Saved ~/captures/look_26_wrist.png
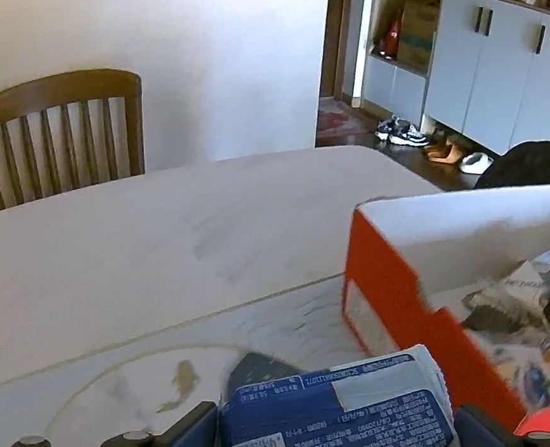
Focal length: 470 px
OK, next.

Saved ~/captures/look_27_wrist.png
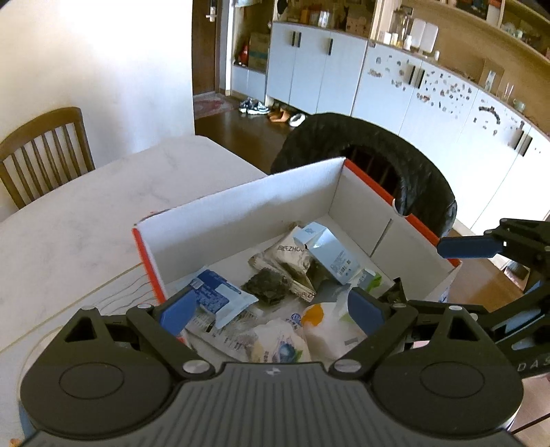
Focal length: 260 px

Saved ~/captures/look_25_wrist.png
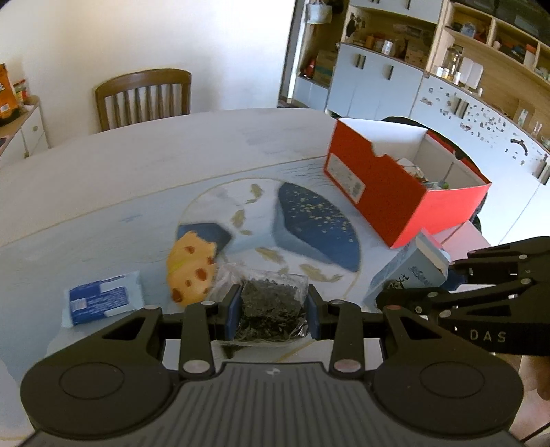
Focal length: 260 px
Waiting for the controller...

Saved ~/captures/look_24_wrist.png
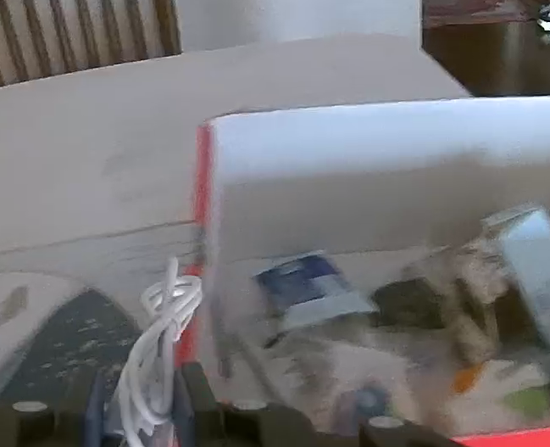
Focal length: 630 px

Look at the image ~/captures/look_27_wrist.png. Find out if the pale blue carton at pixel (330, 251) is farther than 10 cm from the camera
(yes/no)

Yes.

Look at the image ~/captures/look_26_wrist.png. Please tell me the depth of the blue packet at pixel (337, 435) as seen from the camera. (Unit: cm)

12.7 cm.

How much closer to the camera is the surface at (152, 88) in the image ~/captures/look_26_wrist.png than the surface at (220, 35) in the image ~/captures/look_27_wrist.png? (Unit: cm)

106.1 cm.

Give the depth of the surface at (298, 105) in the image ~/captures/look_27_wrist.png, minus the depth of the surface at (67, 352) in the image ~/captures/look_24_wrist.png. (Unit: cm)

179.4 cm.

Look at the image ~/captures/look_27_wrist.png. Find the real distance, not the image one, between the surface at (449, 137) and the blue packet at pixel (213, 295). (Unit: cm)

174.4 cm.

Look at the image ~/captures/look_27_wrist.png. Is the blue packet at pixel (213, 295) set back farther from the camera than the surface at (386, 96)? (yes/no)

No.

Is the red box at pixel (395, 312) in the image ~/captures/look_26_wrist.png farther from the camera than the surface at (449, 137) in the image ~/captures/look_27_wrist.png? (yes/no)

No.

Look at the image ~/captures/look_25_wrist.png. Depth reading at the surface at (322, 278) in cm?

30.0 cm.

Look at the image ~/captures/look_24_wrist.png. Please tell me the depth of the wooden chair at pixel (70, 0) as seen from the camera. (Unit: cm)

122.9 cm.

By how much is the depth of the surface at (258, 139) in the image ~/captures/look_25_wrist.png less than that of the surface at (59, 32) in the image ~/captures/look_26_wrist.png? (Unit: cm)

49.1 cm.

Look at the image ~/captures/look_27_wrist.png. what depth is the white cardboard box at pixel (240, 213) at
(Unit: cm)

29.8 cm.

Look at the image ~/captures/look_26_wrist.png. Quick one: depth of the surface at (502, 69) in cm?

209.6 cm.

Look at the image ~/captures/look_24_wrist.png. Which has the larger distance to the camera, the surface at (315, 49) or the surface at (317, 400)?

The surface at (315, 49).

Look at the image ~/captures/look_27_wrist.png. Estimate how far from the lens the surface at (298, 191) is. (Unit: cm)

33.0 cm.

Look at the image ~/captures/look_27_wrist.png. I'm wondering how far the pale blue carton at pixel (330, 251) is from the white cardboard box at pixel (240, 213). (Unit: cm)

11.0 cm.

